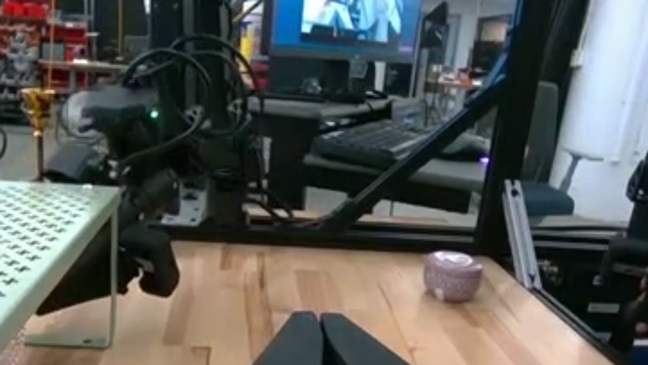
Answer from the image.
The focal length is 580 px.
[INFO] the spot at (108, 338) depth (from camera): 38.0 cm
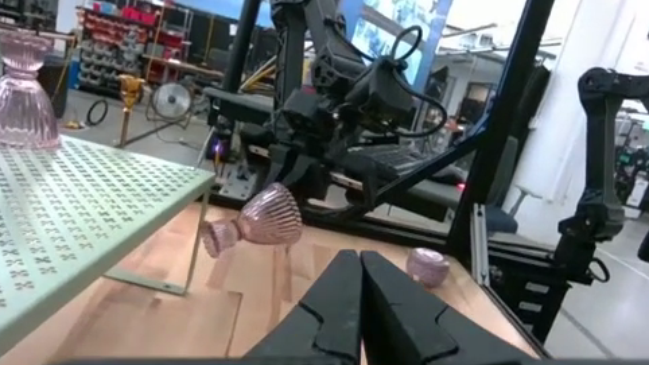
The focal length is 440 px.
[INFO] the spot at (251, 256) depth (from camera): 44.8 cm
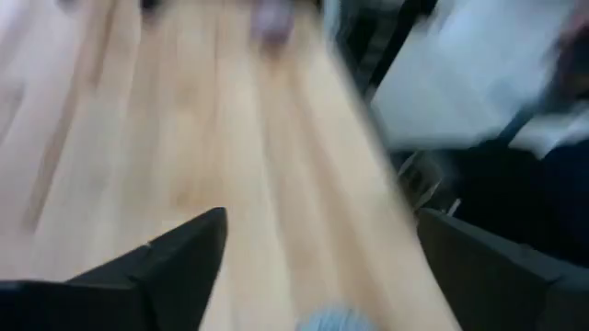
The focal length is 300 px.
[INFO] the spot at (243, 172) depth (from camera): 29.0 cm
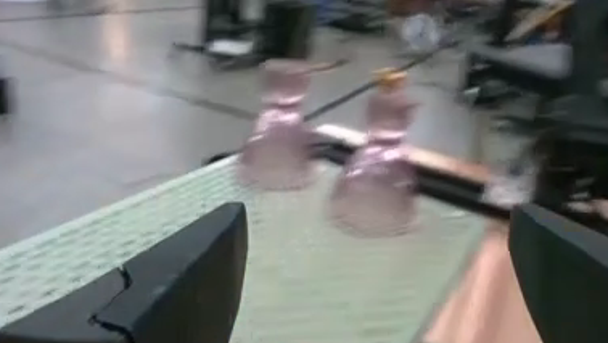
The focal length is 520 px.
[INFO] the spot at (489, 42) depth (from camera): 117.5 cm
